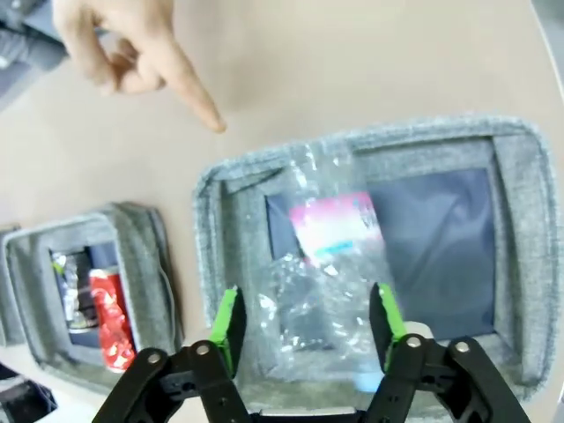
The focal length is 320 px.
Prompt: Which sits closer to the camera, the pink-labelled bottle at (337, 226) or the surface at (18, 173), in this frame? Format: JSON
Response: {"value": "pink-labelled bottle at (337, 226)"}

Prompt: Compute the depth of the surface at (248, 68) in camera coordinates. (Unit: centimetres) Format: JSON
Response: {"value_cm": 31.4}

Prompt: does the surface at (152, 307) sit further than 18 centimeters away from the lens
Format: JSON
Response: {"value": true}

Prompt: For this image, determine the depth of the surface at (148, 153). (Unit: centimetres) Format: JSON
Response: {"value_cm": 35.7}

Prompt: Depth estimate for the surface at (43, 304), please. (Unit: centimetres) Format: JSON
Response: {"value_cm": 41.4}

Prompt: Say how far the surface at (483, 164) is from the pink-labelled bottle at (337, 226). (Unit: centimetres) Format: JSON
Response: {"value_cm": 14.6}

Prompt: How much distance separates the camera from the surface at (483, 164)? (Unit: centimetres) Format: JSON
Response: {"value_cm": 24.4}

